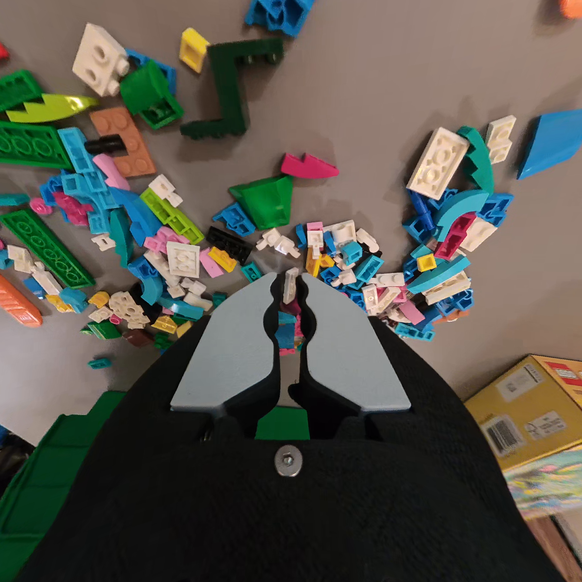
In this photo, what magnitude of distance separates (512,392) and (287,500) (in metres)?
0.252

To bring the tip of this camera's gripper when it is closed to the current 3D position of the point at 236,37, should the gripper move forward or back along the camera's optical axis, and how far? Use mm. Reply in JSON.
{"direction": "back", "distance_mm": 59}

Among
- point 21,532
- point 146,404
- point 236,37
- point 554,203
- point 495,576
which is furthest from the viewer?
point 21,532

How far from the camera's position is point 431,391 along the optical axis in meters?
0.068

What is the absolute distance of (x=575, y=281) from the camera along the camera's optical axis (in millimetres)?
152

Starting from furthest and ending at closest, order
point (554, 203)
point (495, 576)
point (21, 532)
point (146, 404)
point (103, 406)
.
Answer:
point (103, 406) > point (21, 532) > point (554, 203) > point (146, 404) > point (495, 576)

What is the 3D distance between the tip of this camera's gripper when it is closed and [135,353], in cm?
15.2

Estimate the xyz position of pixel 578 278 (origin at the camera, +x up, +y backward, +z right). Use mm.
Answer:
(8, -151, 177)

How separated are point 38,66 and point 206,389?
132 millimetres

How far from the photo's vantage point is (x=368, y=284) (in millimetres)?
148

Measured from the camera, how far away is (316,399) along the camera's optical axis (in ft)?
0.233

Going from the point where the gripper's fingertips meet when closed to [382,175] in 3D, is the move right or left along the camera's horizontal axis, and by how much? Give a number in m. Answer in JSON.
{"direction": "right", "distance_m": 0.043}

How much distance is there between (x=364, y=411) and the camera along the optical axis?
6.3 centimetres

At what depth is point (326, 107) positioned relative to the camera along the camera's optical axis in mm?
98

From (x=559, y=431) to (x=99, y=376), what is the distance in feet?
1.208

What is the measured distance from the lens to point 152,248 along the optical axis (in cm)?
13.3

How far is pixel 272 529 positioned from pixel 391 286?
5.16 inches

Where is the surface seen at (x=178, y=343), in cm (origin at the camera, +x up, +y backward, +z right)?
(-1.8, -8.3, -3.8)

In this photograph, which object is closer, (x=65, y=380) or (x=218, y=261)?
(x=218, y=261)

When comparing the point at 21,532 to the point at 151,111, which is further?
the point at 21,532

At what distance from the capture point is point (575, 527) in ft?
9.588

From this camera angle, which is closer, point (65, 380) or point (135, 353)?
point (135, 353)

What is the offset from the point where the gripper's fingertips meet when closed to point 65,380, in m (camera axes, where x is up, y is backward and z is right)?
(-0.092, -0.084, -0.211)

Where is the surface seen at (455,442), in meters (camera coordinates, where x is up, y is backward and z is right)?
(-0.035, -0.056, 0.038)

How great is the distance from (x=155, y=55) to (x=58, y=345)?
21.5 centimetres

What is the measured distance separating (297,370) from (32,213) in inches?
7.83

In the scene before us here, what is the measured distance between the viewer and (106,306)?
0.166 meters
